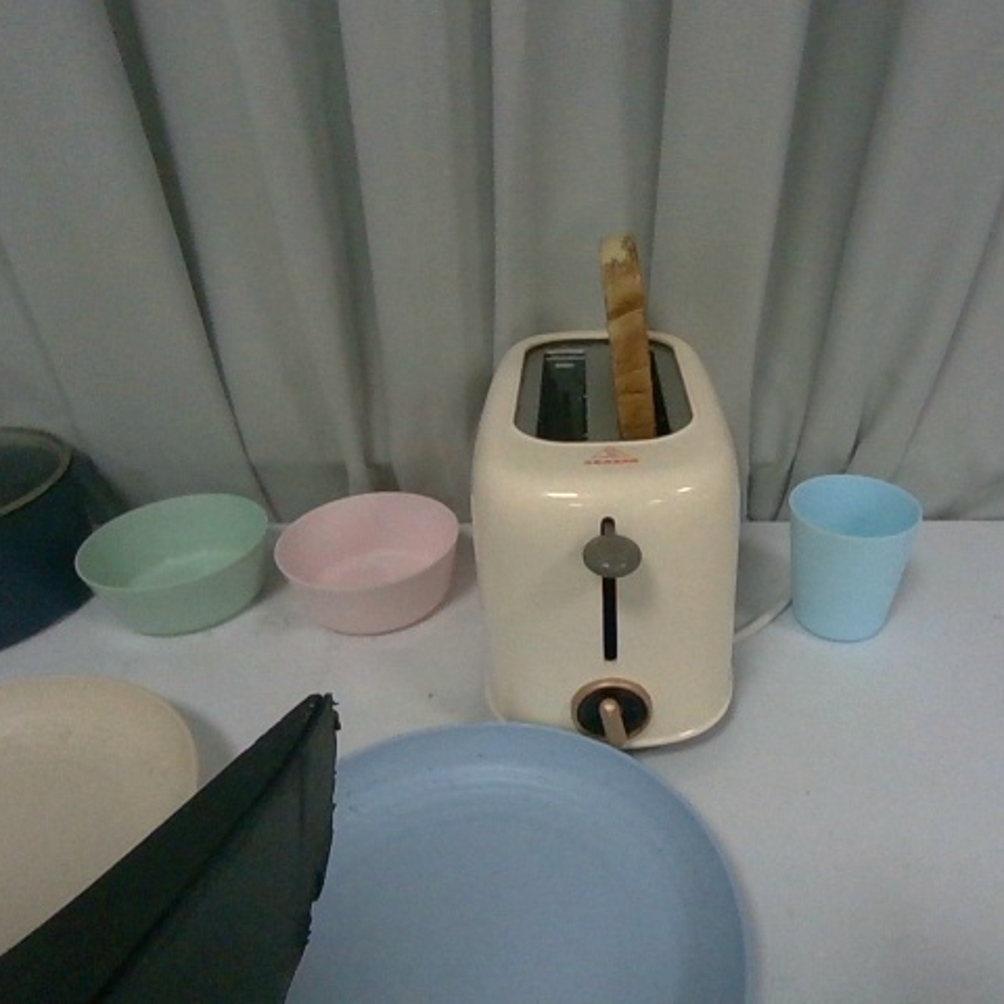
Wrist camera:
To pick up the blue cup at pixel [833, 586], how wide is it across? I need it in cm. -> I'd put it at 6.6 cm.
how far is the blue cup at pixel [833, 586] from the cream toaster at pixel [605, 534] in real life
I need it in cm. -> 19.6 cm
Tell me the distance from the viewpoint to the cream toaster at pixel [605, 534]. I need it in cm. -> 35.3 cm, roughly.
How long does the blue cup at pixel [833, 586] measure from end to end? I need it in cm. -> Best guess, 10.2 cm.
